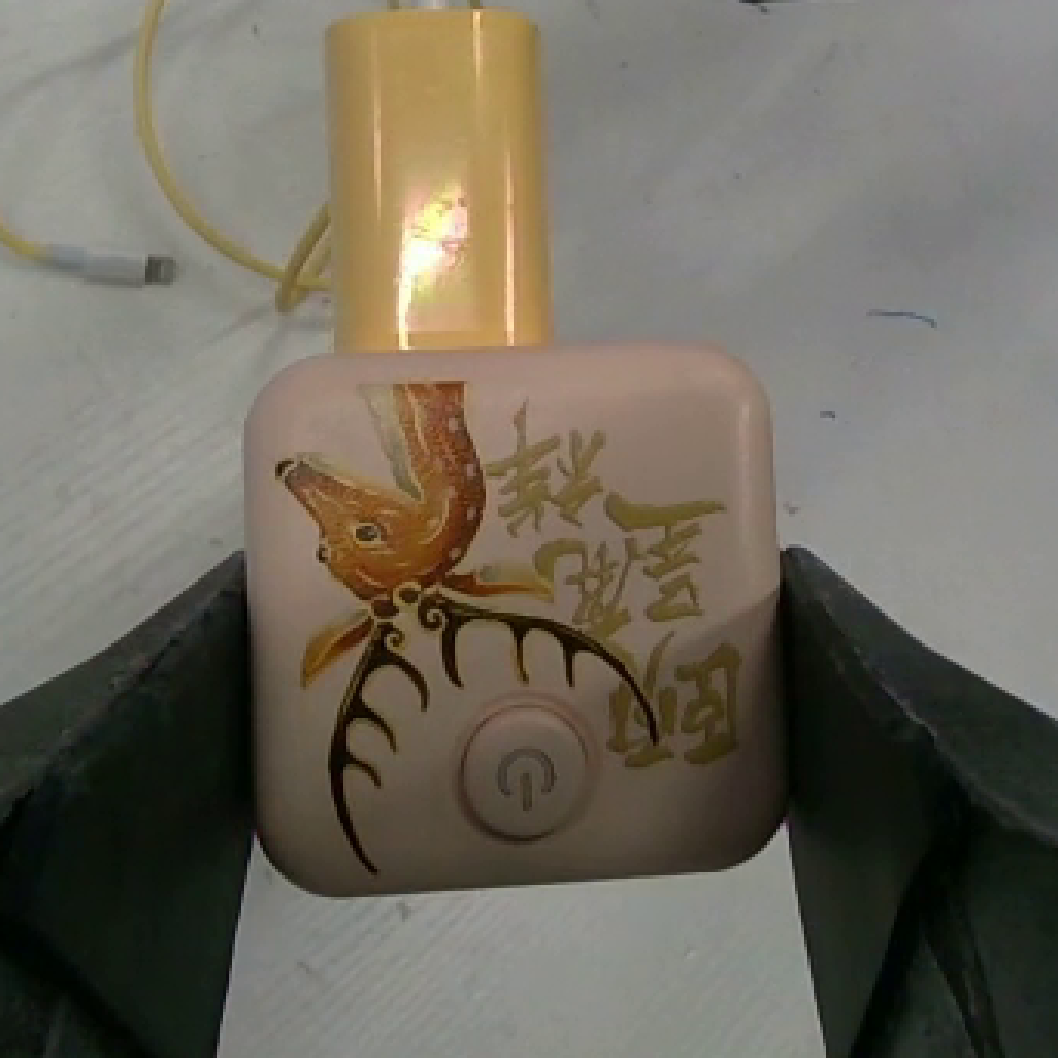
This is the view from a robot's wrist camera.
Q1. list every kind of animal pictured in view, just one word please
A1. deer

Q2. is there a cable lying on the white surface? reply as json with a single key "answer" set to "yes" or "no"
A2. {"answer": "yes"}

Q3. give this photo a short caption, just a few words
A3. gripper holding a decorated pink gadget

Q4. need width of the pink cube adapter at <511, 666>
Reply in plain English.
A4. From the image, the width of the pink cube adapter at <511, 666> is estimated at 53 mm.

